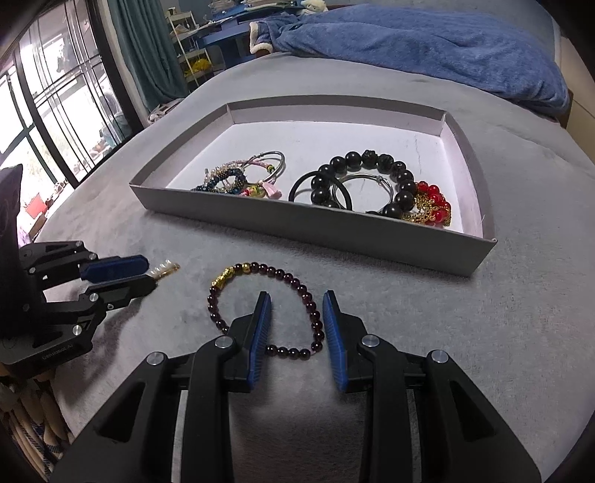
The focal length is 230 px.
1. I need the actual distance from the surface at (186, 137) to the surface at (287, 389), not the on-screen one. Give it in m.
0.274
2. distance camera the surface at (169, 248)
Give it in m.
0.165
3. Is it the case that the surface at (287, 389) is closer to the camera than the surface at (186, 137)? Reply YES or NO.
YES
